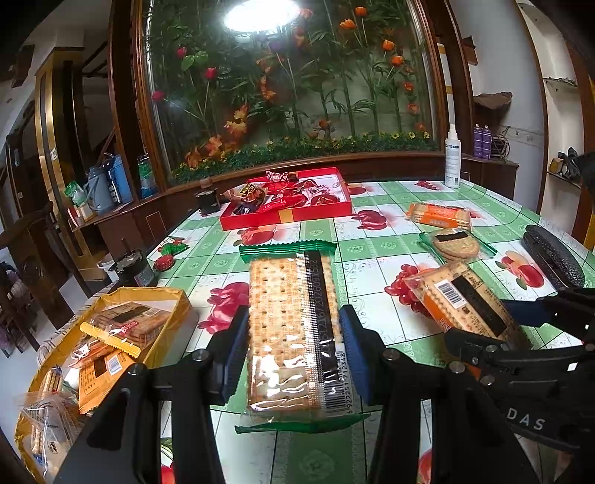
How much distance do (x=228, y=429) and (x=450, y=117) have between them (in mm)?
1688

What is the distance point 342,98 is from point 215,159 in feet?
2.693

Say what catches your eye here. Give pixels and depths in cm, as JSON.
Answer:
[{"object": "yellow bag", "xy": [164, 298], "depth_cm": 22.5}, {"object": "green-edged cracker pack", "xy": [292, 335], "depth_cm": 10.2}, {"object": "tabletop", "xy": [372, 298], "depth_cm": 23.0}]

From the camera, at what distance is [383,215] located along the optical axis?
40.6cm

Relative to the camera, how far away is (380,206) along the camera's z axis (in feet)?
1.461

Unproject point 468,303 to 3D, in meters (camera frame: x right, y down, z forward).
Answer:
(0.124, 0.038, 0.126)

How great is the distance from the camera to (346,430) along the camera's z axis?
0.392 ft

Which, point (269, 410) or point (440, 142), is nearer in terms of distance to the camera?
point (269, 410)

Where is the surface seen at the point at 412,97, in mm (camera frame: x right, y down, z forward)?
(716, -939, 1040)

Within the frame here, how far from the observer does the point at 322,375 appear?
0.088 metres

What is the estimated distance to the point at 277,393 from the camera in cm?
8.4

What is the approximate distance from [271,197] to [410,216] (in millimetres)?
322

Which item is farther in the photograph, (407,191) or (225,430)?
(407,191)

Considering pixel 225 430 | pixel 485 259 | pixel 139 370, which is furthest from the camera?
pixel 485 259

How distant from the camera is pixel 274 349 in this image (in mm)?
98

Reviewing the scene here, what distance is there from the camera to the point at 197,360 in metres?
0.071

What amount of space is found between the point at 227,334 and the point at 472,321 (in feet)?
0.496

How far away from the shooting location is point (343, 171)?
1.193 meters
